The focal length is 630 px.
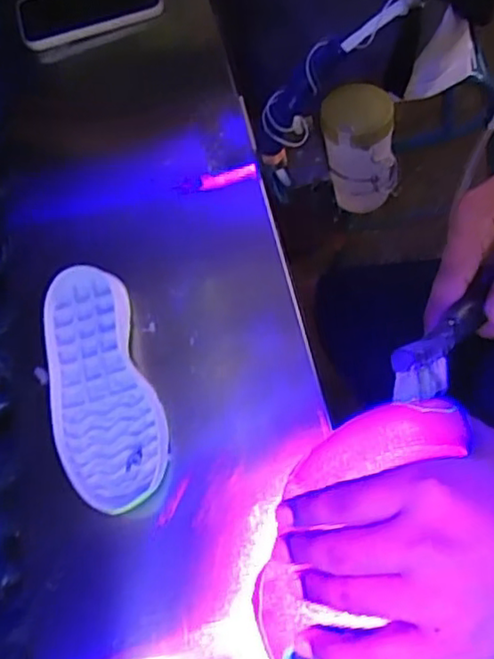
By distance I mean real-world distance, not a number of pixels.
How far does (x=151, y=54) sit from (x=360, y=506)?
0.744 m

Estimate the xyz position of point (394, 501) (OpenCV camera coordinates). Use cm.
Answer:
(6.7, 7.5, 27.7)

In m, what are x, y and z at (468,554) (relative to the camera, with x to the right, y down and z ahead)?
(0.092, 0.092, 0.254)

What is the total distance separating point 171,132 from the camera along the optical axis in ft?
2.932

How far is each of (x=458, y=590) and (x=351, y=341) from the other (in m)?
0.429

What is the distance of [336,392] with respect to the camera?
66.6cm

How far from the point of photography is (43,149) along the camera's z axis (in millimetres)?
866

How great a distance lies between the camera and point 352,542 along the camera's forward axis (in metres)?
0.292

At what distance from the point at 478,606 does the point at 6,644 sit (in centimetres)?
40.8

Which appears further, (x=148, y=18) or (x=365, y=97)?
(x=148, y=18)

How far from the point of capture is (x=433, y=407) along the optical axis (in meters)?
0.294

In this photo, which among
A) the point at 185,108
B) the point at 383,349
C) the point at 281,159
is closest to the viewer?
the point at 281,159

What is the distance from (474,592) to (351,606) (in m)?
0.063

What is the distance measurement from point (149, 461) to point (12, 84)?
56.7 cm

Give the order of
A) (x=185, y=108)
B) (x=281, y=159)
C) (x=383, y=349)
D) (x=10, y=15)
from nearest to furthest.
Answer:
(x=281, y=159) → (x=383, y=349) → (x=10, y=15) → (x=185, y=108)

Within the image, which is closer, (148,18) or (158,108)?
(148,18)

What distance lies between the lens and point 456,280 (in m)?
0.340

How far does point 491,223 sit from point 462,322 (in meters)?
0.064

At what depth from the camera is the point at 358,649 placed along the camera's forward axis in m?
0.278

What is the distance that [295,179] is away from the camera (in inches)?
25.85

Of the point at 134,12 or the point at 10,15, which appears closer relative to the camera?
the point at 134,12

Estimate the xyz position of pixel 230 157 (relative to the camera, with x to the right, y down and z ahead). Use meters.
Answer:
(-0.013, -0.168, 0.603)

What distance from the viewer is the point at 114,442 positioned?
0.517 meters
